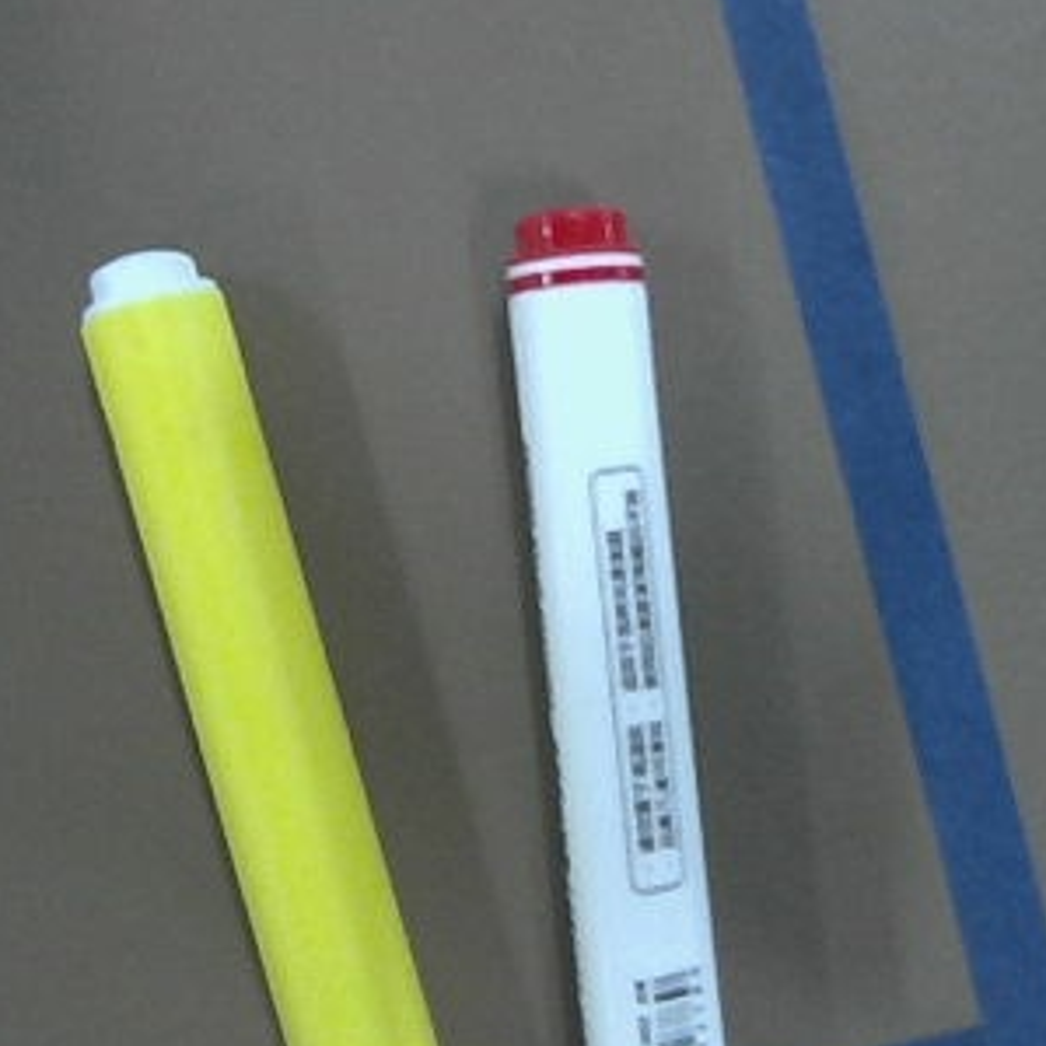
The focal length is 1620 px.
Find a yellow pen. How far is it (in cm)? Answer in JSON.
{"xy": [159, 320], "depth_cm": 17.7}
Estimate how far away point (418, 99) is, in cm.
19.3
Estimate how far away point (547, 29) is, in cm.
19.4
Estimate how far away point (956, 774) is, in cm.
18.6
